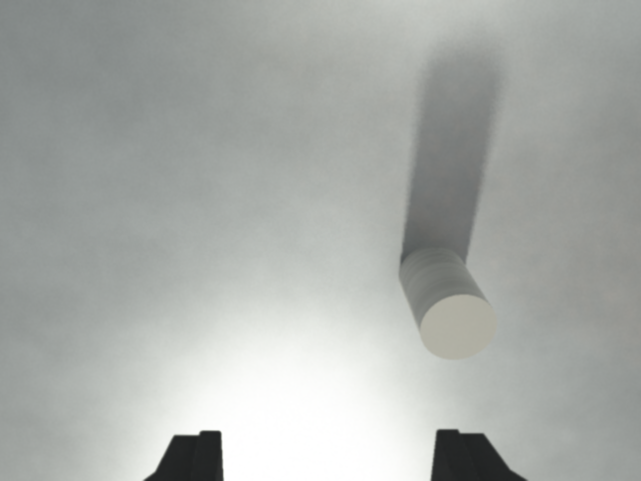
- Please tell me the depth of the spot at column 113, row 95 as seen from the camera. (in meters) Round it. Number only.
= 0.23
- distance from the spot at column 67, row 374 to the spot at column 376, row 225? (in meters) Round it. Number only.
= 0.17
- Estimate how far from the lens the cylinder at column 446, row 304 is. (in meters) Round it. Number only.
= 0.23
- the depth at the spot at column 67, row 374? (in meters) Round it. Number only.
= 0.29
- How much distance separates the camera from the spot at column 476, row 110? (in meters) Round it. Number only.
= 0.25
